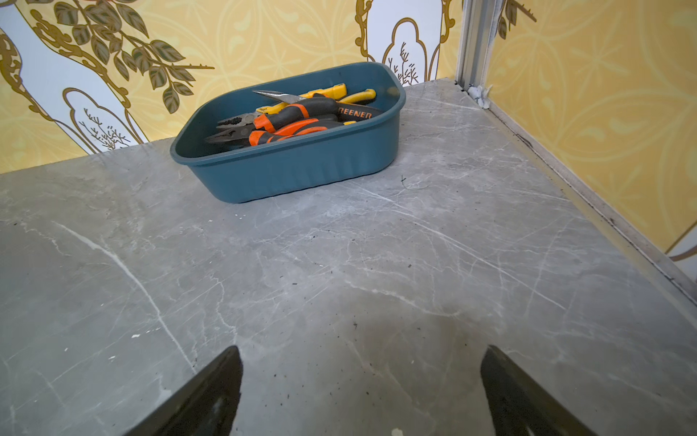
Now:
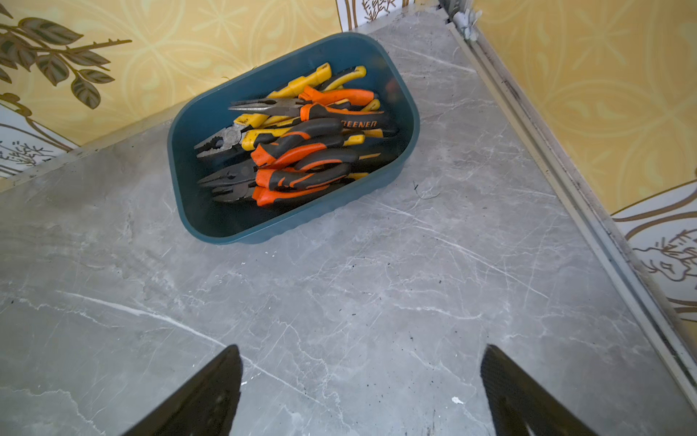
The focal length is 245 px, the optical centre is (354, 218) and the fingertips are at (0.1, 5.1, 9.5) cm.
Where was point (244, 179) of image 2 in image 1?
[241, 137]
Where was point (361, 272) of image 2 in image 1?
[320, 243]
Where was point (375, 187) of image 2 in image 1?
[358, 166]
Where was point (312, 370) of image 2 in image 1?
[217, 337]
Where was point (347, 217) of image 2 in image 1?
[326, 196]
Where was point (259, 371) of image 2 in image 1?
[160, 326]
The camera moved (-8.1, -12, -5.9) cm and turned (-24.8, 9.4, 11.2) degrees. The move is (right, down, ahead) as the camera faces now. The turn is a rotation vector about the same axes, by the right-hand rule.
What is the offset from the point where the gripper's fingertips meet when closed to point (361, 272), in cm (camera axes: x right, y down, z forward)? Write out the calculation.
Match in image 1: (320, 243)
Lens distortion: small
Corrected for the turn = (320, 243) rotated by (24.8, -9.4, -11.2) degrees = (270, 144)
Parallax in y = 144 - 272 = -128 px
Pixels from centre = 144 - 218 = -74 px
Depth = (focal length × move down - pixels from centre × move ahead) / parallax = (245 × (-12) - (-74) × (-5.9)) / (-128) = (-2940 - 436.6) / (-128) = -3376.6 / (-128) = 26.4 cm
Right of the camera ≈ 0.7 cm
Down from the camera ≈ 5.3 cm
Offset = (right, down, depth) - fingertips = (0.7, 5.3, 26.4) - (0.1, 5.1, 9.5) = (0.6, 0.2, 16.9) cm
Between the fingers? no
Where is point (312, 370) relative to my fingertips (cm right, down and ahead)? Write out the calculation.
Match in image 1: (217, 337)
Lens distortion: small
Corrected for the turn = (217, 337) rotated by (24.8, -9.4, -11.2) degrees = (197, 255)
Parallax in x = 197 - 312 = -115 px
Pixels from centre = 197 - 354 = -157 px
Depth = (focal length × move right - pixels from centre × move ahead) / parallax = (245 × (-8.1) - (-157) × (-5.9)) / (-115) = (-1984.5 - 926.3) / (-115) = -2910.8 / (-115) = 25.3 cm
Right of the camera ≈ -4.4 cm
Down from the camera ≈ 14.5 cm
Offset = (right, down, depth) - fingertips = (-4.4, 14.5, 25.3) - (0.1, 5.1, 9.5) = (-4.5, 9.4, 15.8) cm
Between the fingers? no
